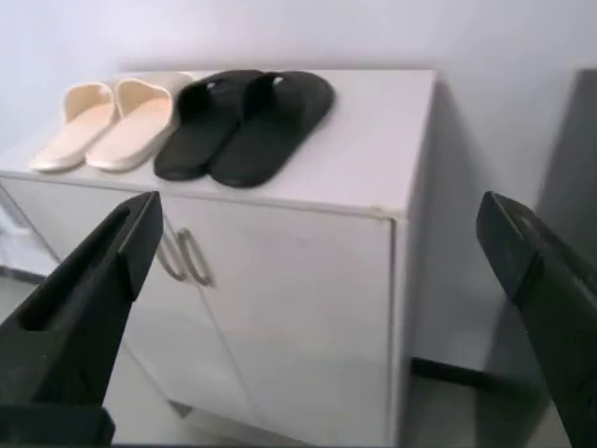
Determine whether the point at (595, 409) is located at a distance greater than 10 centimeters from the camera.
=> Nope.
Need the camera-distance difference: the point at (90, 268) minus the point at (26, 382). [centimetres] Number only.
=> 2.7
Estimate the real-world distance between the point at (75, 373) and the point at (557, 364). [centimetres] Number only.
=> 9.6
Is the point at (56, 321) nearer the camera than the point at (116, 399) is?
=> Yep.
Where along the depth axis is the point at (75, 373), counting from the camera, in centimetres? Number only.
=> 7.6
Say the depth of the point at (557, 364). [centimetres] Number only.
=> 8.8
